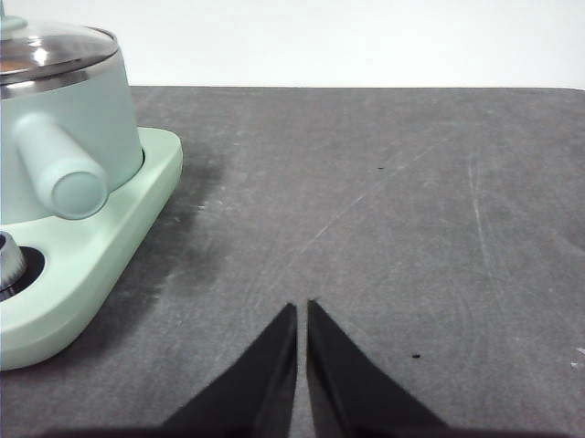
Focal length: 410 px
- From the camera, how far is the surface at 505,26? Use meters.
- ~0.624 m
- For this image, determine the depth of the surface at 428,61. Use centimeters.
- ~65.5 cm
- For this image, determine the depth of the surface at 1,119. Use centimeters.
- ~23.4 cm
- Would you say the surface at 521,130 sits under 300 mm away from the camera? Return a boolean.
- false
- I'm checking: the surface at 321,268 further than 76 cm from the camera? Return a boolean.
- false
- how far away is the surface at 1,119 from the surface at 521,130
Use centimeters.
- ~54.3 cm
